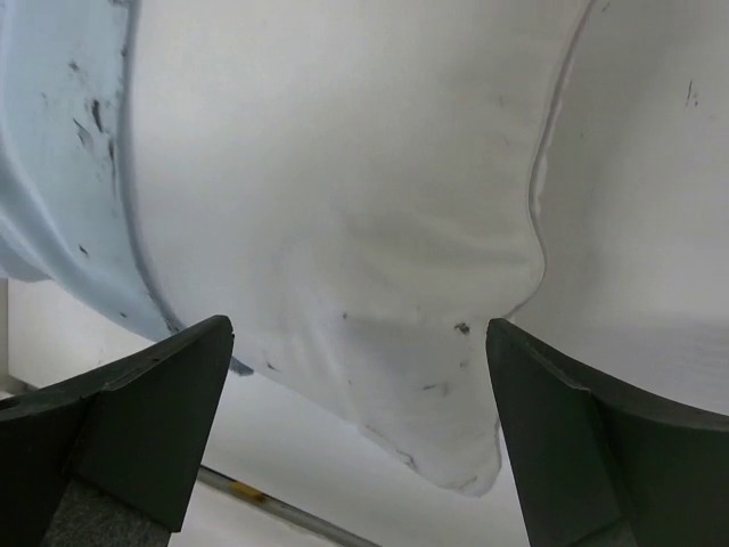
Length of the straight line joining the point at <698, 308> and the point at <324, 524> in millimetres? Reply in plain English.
Around 324 millimetres.

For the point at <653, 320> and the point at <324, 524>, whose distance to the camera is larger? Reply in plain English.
That would be the point at <324, 524>.

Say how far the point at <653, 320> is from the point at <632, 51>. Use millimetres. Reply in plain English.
Roughly 155 millimetres in a straight line.

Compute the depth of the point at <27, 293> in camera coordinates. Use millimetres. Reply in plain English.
About 652 millimetres.

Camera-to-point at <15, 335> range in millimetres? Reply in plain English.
About 677 millimetres from the camera.

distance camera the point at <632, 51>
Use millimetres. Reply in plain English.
The point at <632, 51> sits about 255 millimetres away.

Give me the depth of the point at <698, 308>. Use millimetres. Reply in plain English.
The camera is 241 millimetres from the point at <698, 308>.

